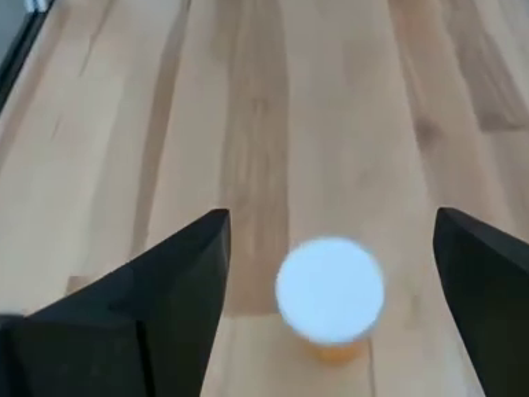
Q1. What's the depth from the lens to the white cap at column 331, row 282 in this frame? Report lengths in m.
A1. 0.187 metres

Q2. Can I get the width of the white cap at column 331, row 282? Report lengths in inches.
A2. 1.8 inches

